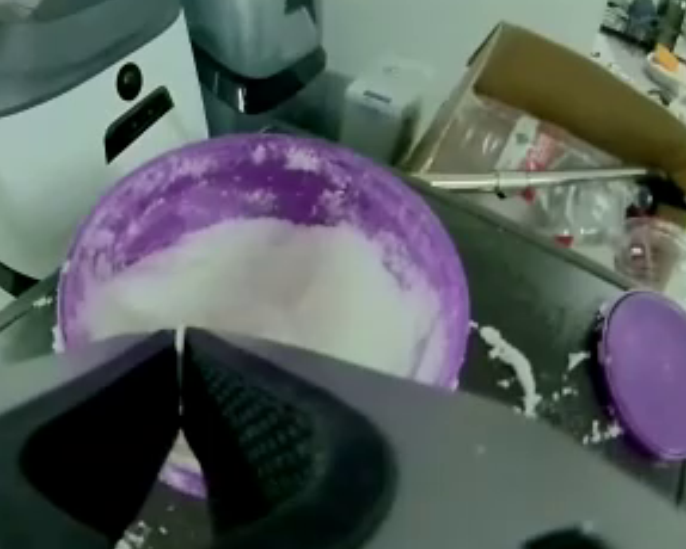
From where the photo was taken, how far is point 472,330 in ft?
1.10

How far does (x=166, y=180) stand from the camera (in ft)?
0.56

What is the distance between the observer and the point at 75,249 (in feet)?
0.41

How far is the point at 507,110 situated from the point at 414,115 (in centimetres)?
24.0

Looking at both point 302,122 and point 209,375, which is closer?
point 209,375

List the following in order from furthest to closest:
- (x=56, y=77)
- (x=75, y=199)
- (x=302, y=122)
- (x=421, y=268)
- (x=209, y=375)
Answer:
(x=302, y=122) → (x=75, y=199) → (x=56, y=77) → (x=421, y=268) → (x=209, y=375)

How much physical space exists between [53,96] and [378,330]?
0.38 metres

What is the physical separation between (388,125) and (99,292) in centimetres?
87.8

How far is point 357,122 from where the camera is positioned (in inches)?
36.51

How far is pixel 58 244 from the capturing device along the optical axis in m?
0.38

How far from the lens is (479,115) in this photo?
2.574ft

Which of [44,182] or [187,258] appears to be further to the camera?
[44,182]

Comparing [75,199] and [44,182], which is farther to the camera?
[75,199]

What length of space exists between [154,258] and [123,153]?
31.9 cm

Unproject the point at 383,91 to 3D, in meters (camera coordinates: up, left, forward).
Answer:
(0.441, -0.128, 0.872)

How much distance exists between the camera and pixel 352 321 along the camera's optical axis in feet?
0.66

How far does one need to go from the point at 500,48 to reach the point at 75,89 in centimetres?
72.9

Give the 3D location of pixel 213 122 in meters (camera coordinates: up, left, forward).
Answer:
(0.408, 0.334, 0.885)

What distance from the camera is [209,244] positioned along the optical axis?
0.22 metres

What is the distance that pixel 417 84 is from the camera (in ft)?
3.02

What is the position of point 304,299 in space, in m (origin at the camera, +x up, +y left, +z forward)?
(-0.014, 0.021, 0.215)

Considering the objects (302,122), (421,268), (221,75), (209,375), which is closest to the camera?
(209,375)

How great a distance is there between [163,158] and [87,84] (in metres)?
0.28
